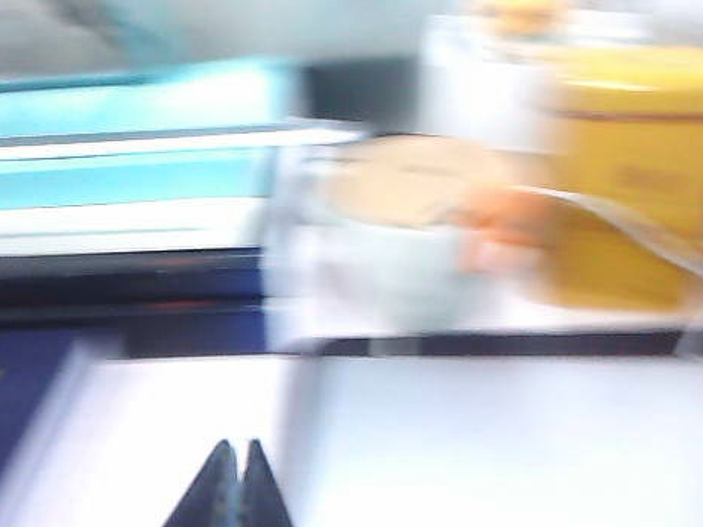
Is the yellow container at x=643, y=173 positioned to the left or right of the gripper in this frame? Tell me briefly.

To center on the yellow container at x=643, y=173, the arm must translate right.

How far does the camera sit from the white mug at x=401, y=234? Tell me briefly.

The white mug at x=401, y=234 appears at a camera distance of 0.329 m.

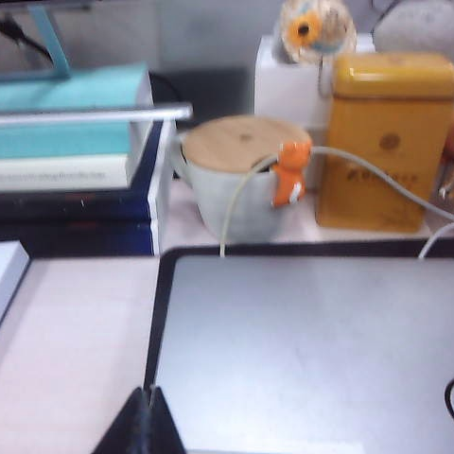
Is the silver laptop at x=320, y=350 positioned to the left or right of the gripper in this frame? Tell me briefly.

To center on the silver laptop at x=320, y=350, the arm must translate right.

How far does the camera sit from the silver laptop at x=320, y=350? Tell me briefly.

The silver laptop at x=320, y=350 appears at a camera distance of 0.232 m.

